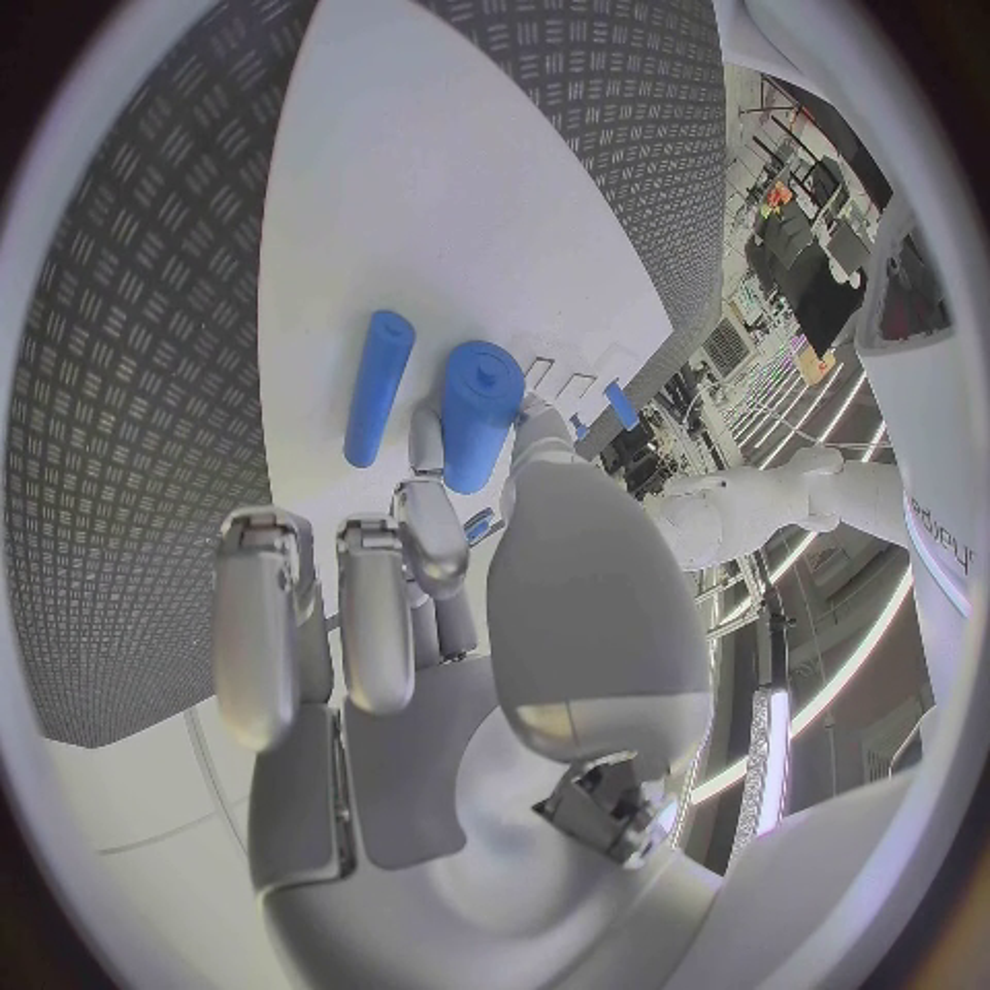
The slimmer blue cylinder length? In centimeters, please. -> Approx. 5.3 centimetres
